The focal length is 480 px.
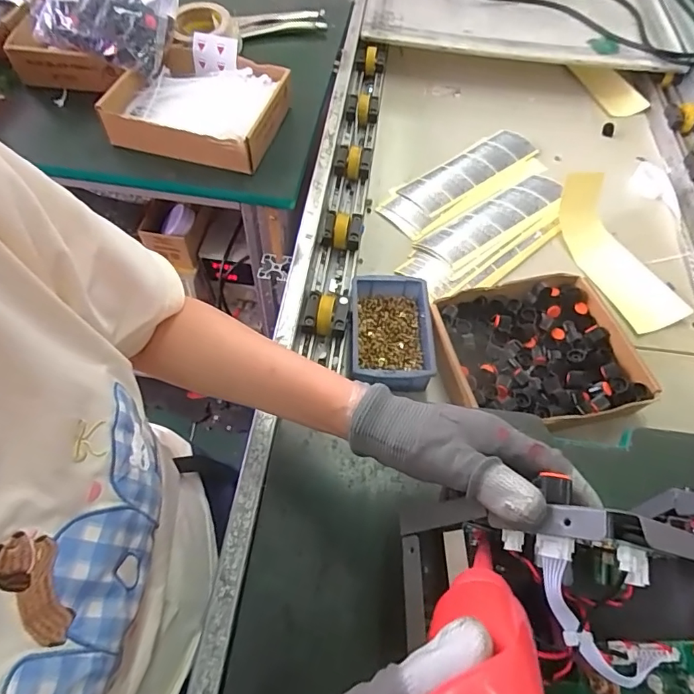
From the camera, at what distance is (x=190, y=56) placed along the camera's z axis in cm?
73.5

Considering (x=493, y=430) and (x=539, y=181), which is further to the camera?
(x=539, y=181)

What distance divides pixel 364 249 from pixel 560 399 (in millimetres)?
339

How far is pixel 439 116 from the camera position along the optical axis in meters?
0.94

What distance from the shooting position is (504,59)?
36.77 inches

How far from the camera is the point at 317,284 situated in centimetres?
62.9

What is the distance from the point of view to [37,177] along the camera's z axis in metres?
0.28

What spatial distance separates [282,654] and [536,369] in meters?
0.41

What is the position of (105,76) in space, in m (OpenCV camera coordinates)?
(-0.359, -0.402, 0.718)

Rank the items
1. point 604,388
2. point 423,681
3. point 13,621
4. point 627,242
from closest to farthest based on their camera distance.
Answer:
point 423,681 < point 13,621 < point 604,388 < point 627,242

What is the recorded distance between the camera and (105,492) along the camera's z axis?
27.8cm

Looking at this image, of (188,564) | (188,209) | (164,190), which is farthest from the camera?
(188,209)

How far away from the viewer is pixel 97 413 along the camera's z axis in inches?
10.88

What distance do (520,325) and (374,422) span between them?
367 millimetres

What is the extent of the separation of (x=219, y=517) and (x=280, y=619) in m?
0.15

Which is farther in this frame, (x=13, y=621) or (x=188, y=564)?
(x=188, y=564)

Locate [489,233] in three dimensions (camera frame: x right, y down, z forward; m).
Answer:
(0.210, -0.167, 0.710)

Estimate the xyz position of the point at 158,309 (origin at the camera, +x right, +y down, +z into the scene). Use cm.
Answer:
(-14.1, -2.8, 36.3)

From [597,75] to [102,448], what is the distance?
3.520 ft

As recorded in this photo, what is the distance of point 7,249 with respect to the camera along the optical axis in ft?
0.79

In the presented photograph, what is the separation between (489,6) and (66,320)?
111.8 cm

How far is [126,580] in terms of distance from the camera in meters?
0.29

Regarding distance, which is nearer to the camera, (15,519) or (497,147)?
(15,519)
